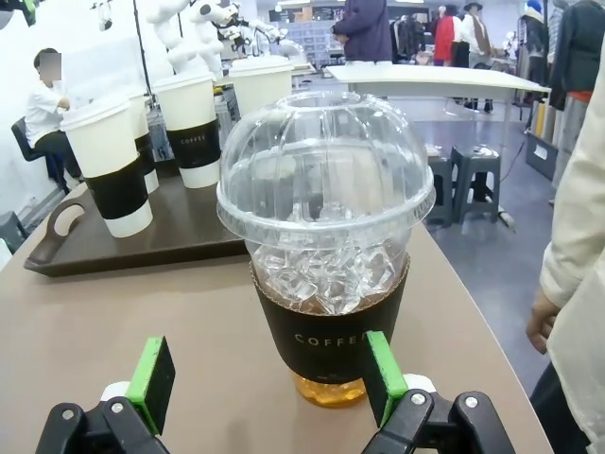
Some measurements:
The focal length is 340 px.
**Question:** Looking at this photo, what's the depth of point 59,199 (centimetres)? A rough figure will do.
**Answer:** approximately 284 centimetres

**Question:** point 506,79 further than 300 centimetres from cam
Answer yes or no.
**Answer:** no

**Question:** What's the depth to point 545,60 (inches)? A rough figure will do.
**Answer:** approximately 101 inches

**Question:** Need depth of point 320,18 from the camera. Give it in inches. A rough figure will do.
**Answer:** approximately 210 inches

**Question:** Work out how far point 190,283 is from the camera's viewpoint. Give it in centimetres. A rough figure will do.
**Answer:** approximately 32 centimetres

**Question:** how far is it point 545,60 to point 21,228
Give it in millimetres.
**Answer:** approximately 5078 millimetres

